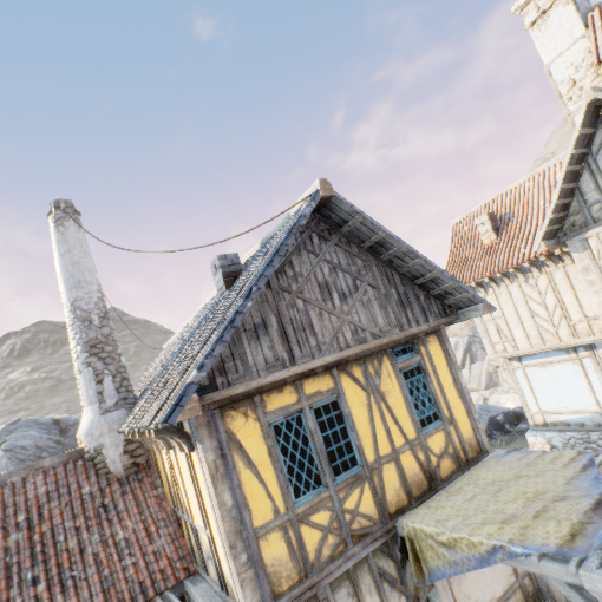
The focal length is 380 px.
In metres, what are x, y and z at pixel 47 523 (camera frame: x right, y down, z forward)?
(-5.05, 4.44, 7.34)

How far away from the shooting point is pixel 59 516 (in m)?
7.48

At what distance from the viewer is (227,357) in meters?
5.54

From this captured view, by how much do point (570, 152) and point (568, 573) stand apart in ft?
30.9

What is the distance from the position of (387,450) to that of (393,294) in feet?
9.84

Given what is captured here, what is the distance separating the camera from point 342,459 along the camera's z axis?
20.5 ft

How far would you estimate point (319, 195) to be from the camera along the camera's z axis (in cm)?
656

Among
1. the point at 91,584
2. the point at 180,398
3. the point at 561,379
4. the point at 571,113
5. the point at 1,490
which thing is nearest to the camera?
the point at 180,398

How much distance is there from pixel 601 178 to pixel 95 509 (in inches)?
563

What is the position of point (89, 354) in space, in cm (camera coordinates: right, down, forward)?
(-515, 131, 909)

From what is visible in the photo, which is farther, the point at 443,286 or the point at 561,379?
the point at 561,379

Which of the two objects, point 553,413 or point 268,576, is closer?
point 268,576

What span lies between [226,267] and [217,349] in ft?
11.8

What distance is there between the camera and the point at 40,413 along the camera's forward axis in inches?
2484

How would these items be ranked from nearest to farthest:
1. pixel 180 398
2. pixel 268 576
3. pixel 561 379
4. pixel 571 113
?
pixel 180 398, pixel 268 576, pixel 571 113, pixel 561 379

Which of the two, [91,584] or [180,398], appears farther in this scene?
[91,584]

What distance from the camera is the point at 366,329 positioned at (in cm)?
702

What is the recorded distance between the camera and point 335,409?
6.49 m

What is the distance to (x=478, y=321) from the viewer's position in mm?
14820

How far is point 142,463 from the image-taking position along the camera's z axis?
8.68 metres

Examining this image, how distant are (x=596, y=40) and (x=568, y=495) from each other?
1169 cm

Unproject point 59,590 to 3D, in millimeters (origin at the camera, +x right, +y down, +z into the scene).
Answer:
(-4225, 5078, 6416)

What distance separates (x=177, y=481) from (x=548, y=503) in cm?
609
